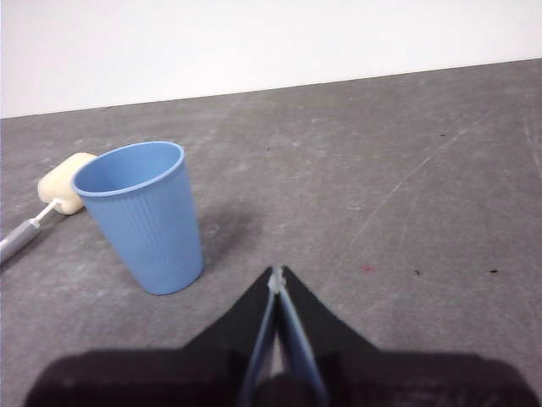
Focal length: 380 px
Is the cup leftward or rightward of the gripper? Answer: left
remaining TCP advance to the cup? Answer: 12.8 cm
